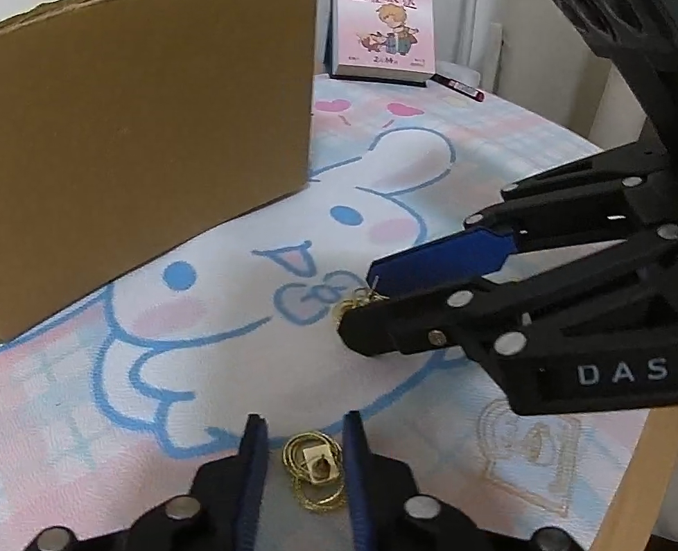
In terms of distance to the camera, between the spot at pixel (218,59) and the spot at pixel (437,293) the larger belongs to the spot at pixel (218,59).
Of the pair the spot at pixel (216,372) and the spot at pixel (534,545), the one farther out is the spot at pixel (216,372).
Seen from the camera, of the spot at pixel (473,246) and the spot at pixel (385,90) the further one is the spot at pixel (385,90).
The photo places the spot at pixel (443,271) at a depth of 152 mm.
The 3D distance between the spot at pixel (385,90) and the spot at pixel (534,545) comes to 400 mm.
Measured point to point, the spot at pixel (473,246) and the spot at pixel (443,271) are 15 mm apart.
